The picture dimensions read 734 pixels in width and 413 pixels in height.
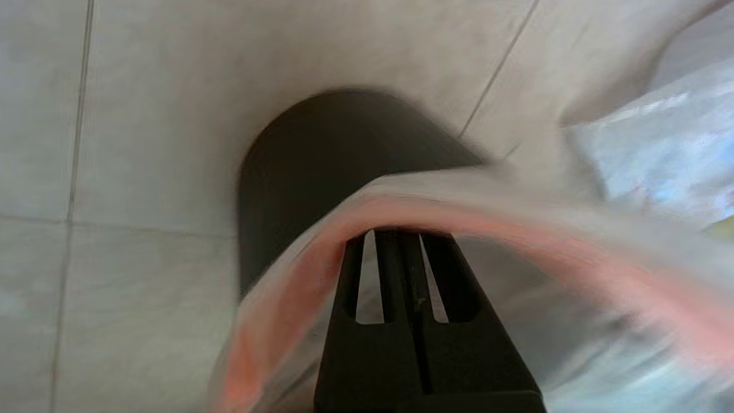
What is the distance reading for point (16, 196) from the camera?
29.5 cm

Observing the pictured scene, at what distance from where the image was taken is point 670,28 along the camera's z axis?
412mm

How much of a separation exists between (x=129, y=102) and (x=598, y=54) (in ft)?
1.313

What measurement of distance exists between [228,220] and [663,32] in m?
0.441

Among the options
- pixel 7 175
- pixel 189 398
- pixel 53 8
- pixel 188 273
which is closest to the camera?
pixel 53 8

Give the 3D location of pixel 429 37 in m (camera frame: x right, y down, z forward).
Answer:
(0.047, -0.130, 0.334)

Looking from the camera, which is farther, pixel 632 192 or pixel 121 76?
pixel 632 192

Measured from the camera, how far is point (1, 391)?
387 mm

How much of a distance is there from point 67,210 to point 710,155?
541 millimetres

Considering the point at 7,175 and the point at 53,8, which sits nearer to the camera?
the point at 53,8

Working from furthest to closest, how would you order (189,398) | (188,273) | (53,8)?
(189,398)
(188,273)
(53,8)

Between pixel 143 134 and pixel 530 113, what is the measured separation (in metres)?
0.343

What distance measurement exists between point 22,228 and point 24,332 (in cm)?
11.5

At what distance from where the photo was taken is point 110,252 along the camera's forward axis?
34.4cm

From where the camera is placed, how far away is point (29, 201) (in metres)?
0.300

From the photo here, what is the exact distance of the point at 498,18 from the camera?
0.344m

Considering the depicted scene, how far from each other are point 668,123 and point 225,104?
1.234 ft

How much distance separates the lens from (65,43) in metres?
0.255

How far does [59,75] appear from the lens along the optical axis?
0.862 ft

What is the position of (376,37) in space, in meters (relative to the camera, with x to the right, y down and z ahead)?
(0.006, -0.126, 0.319)

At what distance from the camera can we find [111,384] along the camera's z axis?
43.1 cm

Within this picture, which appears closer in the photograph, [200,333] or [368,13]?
[368,13]

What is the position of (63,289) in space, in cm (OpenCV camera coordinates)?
(-25.7, 7.0, 34.9)
